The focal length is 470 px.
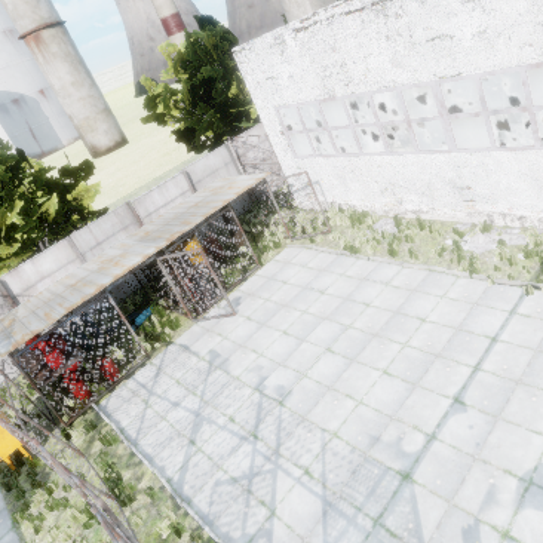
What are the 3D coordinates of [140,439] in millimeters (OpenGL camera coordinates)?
(-3511, -4443, -14188)

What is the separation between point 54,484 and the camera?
13960mm

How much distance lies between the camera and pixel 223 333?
1678 centimetres

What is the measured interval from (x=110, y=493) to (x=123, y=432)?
1.99 meters

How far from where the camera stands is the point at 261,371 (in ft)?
46.9

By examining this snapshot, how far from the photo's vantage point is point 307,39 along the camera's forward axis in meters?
15.9

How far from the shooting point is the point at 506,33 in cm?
1108

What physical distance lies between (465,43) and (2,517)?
1765 centimetres

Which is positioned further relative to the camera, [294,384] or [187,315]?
[187,315]

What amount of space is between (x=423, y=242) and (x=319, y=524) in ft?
31.3

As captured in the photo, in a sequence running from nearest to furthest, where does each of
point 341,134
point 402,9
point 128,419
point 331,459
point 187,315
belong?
point 331,459 → point 402,9 → point 128,419 → point 187,315 → point 341,134

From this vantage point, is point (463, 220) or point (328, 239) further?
point (328, 239)

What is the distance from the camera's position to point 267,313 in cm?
1660

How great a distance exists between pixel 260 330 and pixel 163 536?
6296 mm

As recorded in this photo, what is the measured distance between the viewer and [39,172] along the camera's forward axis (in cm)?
2113

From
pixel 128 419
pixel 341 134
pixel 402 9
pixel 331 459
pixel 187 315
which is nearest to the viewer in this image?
pixel 331 459

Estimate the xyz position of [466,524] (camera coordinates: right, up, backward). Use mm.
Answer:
(3401, -4276, -8707)

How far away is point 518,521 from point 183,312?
12.8m

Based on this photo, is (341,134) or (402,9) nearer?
(402,9)

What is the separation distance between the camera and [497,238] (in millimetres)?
14414

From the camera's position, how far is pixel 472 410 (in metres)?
10.3

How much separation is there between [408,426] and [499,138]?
1376 cm

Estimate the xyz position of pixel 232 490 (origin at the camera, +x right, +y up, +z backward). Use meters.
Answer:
(-0.81, -4.71, -11.48)
